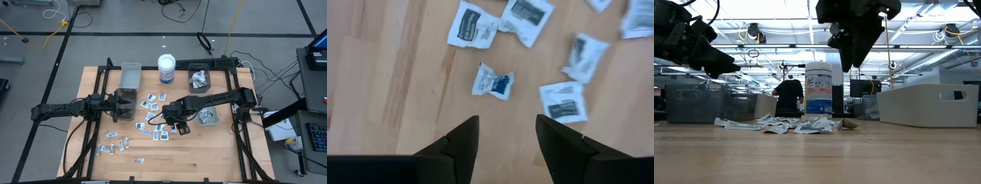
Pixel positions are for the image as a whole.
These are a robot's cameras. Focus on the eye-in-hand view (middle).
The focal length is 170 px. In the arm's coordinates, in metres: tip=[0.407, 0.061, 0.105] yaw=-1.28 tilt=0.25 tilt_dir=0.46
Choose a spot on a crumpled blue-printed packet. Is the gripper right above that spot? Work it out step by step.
Crumpled blue-printed packet: at (492, 83)
Where the gripper would land: (502, 98)
Gap right in the image ≈ -0.013 m
Gap up in the image ≈ 0.020 m
Image right, in the arm's axes = (cos(yaw), sin(yaw)) = (cos(-1.28), sin(-1.28)) = (0.287, -0.958)
Image up, in the arm's axes = (-sin(yaw), cos(yaw)) = (0.958, 0.287)
Move = gap right × image right + gap up × image up = -0.013 × (0.287, -0.958) + 0.020 × (0.958, 0.287) = (0.015, 0.018) m
New position = tip + move = (0.407, 0.061) + (0.015, 0.018) = (0.422, 0.079) m
Distance to move = √(0.015² + 0.018²) = 0.023 m
Lined up (within 0.02 m)? 0.023 ≥ 0.02, so no
